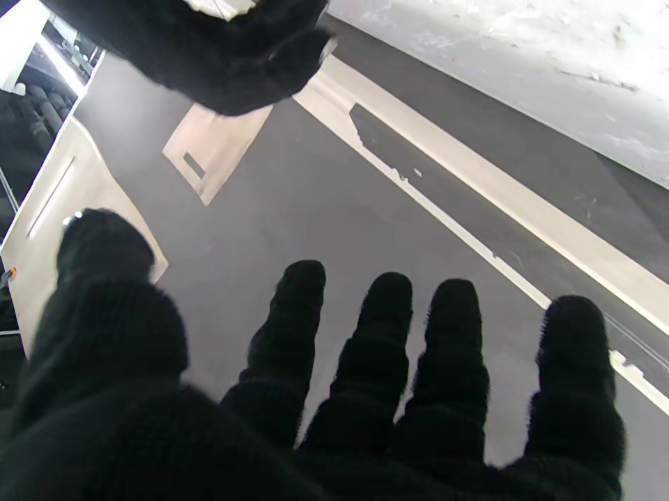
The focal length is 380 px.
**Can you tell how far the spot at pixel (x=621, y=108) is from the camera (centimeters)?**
approx. 30 cm

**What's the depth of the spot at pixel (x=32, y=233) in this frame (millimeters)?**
approx. 889 mm

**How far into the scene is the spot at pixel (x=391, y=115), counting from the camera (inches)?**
approx. 22 in

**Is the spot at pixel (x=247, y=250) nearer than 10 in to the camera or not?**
no

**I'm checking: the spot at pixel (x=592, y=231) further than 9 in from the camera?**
yes

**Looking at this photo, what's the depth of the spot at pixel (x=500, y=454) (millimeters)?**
approx. 452 mm

